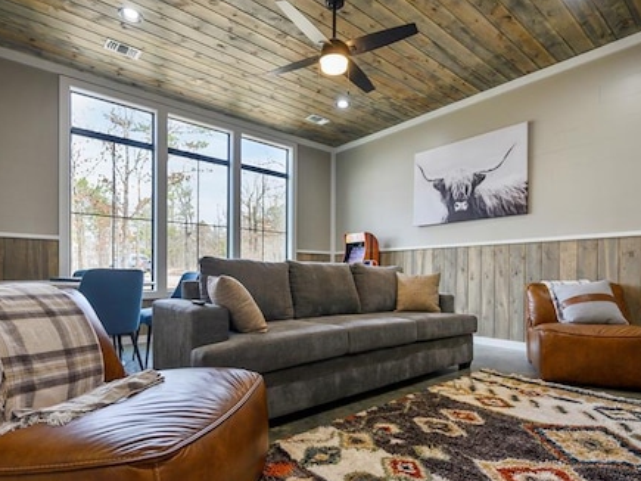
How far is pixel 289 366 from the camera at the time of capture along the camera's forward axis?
2.04 m

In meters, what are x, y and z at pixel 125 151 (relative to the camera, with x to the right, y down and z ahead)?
(-2.22, -1.00, 4.68)

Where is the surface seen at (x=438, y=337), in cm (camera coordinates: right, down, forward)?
(92, 75, 286)

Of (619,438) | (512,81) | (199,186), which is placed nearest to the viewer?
(619,438)

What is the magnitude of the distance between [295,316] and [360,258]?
2.85 metres

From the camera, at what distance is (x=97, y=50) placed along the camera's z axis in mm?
3909

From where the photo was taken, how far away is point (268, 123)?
5603 mm

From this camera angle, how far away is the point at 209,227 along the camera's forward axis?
525cm

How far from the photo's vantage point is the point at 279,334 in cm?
208

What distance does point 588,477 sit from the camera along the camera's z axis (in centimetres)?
134

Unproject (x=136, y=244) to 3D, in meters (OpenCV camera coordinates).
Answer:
(-2.13, 0.07, 4.65)

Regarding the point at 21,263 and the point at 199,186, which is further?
the point at 199,186

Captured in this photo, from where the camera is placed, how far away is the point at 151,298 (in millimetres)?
4573

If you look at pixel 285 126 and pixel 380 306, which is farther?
pixel 285 126

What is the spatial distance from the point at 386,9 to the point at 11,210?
3856 mm

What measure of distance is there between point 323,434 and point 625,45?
4.10 m

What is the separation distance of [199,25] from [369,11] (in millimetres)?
1423

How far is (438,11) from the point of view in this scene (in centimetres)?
314

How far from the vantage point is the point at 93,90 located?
4384 mm

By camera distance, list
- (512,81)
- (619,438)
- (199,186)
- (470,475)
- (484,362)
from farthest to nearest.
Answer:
(199,186) → (512,81) → (484,362) → (619,438) → (470,475)

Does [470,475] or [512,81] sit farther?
[512,81]

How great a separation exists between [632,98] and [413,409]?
3.37 metres

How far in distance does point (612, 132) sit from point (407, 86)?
6.75 feet
